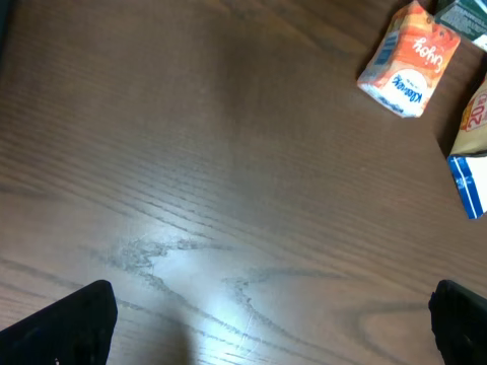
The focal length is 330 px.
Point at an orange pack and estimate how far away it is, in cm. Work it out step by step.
Pixel: (406, 67)
Endpoints: (381, 43), (441, 76)
Span in pixels = √((441 - 381)² + (76 - 43)²) = 68 px
Real span ≈ 5.3 cm
Distance = focal length · real span / span in pixels = 330 · 5.3 / 68 = 25.7 cm
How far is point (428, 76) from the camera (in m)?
0.25
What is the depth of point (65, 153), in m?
0.25
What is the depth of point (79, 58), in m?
0.24
